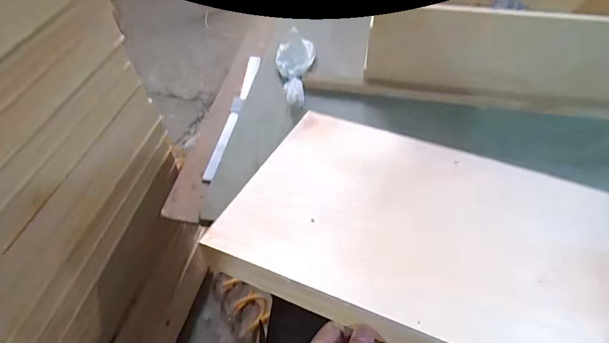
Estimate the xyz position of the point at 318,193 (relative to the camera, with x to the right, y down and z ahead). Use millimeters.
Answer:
(15, 23, 416)

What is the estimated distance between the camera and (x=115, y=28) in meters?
0.44

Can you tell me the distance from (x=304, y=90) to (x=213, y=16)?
1.13m

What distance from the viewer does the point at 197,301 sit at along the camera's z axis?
848 millimetres

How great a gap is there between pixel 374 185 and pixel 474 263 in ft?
0.42

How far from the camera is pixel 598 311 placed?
1.056ft

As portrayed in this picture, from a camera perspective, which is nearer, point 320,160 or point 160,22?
point 320,160

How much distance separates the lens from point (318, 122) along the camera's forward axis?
0.49 meters

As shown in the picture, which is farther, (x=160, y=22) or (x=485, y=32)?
(x=160, y=22)

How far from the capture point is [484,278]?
1.194ft

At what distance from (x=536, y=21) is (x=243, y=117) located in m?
0.41

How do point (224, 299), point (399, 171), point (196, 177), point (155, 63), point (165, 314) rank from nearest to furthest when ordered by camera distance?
point (399, 171), point (196, 177), point (165, 314), point (224, 299), point (155, 63)

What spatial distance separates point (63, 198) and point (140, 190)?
5.46 inches

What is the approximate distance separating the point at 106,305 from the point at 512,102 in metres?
0.63

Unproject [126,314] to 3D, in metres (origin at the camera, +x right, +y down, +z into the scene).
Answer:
(-0.272, 0.218, 0.590)

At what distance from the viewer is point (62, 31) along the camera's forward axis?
1.245ft

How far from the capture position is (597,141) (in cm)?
49.9

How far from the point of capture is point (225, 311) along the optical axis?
84.6 centimetres

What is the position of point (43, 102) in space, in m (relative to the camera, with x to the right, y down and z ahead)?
(-0.252, -0.066, 0.374)

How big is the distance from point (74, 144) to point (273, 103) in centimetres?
26.5

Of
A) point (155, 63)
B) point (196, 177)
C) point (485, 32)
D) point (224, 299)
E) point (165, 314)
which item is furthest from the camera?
point (155, 63)

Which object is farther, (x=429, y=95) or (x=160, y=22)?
(x=160, y=22)

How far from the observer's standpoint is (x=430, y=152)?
0.45 m
